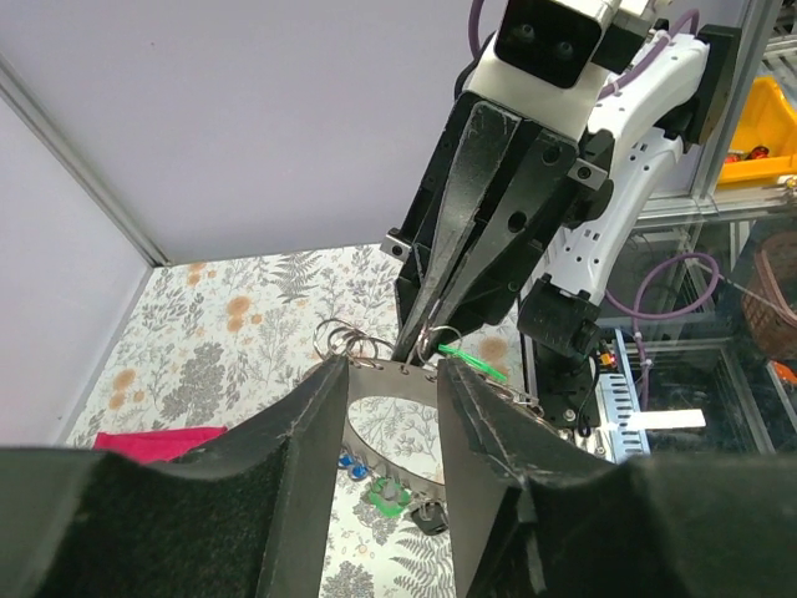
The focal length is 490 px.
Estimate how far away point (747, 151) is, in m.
0.814
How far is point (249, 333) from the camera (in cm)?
80.6
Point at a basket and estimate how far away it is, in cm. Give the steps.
Position in the image: (770, 317)
Edge pixels: (769, 238), (769, 358)
Size in the image = 358 − 238 = 120 px
Physical size ≈ 22.0 cm
Depth = focal length × physical size / size in the image = 490 × 22.0 / 120 = 89.8 cm
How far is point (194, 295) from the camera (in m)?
0.894
